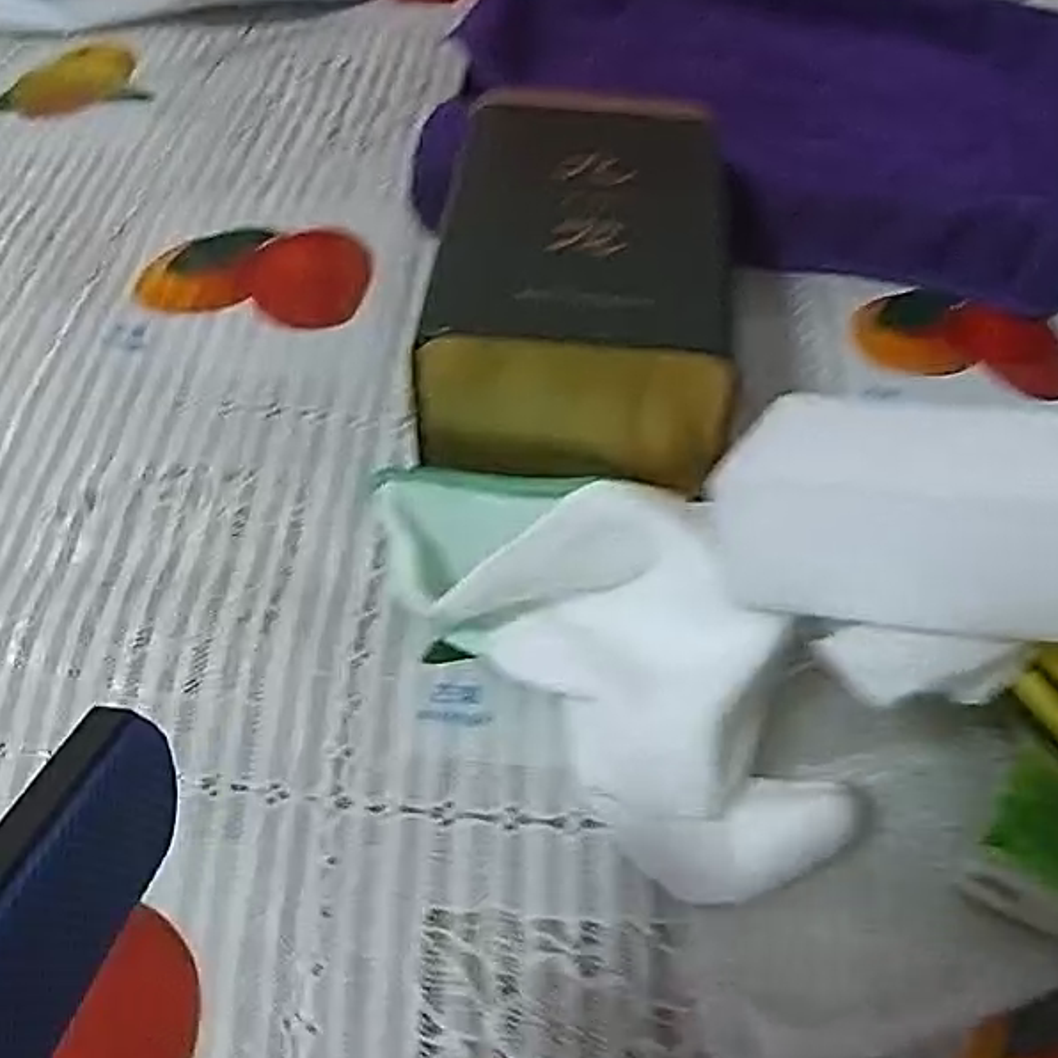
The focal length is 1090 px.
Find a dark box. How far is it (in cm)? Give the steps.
Position in the image: (581, 295)
Edges: (428, 275), (734, 305)
Apparent size = sqrt((734 - 428)**2 + (305 - 275)**2) = 307 px
True size ~ 7.7 cm
Depth = focal length * true size / apparent size = 1090 * 7.7 / 307 = 27.3 cm
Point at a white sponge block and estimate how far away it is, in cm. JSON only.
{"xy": [918, 526], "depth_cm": 20.1}
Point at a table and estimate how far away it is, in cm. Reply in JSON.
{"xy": [119, 419], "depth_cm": 30.4}
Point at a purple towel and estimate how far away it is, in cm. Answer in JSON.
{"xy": [865, 118], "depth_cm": 46.8}
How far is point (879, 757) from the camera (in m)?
0.25
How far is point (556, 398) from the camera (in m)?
0.27
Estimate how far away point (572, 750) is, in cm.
24.5
